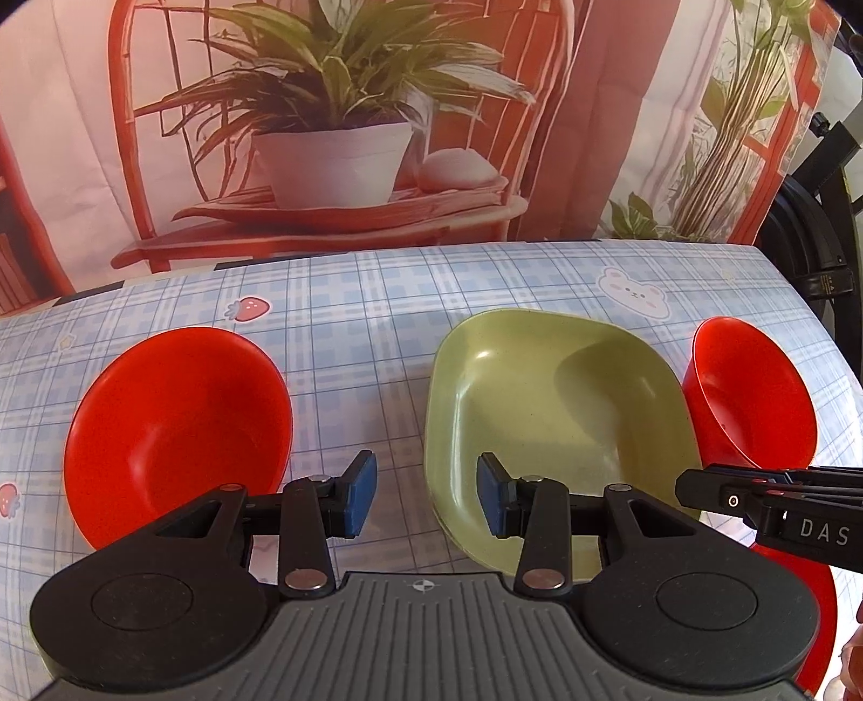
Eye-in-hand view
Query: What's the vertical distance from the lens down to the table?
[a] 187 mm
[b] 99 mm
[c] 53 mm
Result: a
